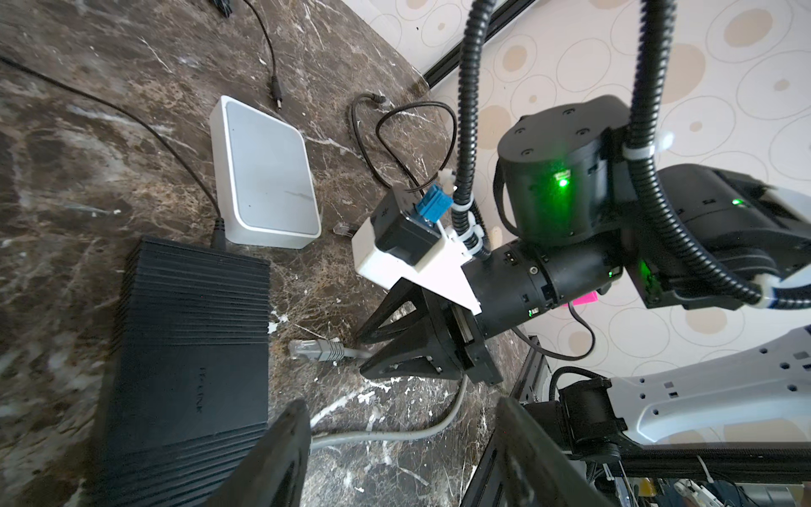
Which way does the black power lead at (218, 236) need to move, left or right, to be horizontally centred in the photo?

right

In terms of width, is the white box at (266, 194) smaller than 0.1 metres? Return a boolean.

true

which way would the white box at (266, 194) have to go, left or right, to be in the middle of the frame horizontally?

right

